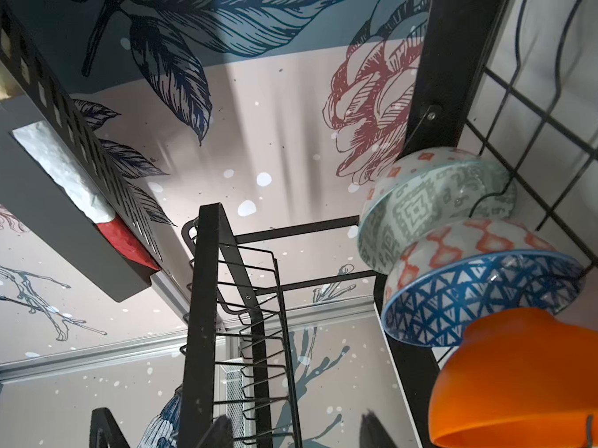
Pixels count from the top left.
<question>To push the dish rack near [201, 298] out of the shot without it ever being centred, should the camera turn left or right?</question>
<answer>right</answer>
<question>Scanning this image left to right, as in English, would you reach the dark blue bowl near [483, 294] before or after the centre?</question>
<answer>after</answer>
